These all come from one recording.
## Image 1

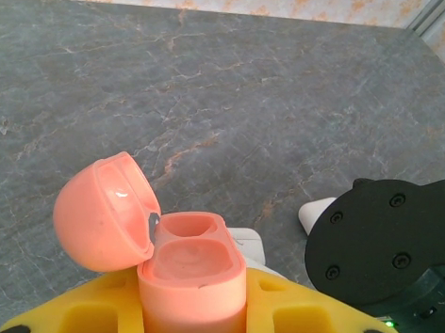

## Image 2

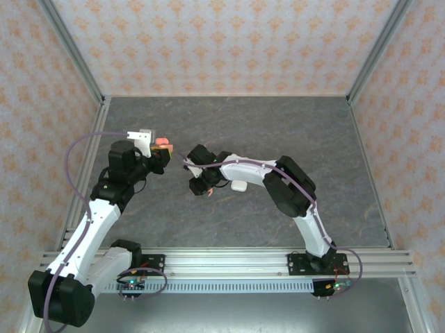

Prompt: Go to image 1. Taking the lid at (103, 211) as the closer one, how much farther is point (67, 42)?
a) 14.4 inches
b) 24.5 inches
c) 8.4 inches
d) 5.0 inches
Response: a)

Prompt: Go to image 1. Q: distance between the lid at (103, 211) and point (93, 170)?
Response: 0.3 inches

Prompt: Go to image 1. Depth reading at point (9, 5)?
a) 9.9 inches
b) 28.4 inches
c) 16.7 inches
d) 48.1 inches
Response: c)

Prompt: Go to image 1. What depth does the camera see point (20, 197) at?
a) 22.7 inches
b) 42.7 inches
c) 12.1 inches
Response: c)

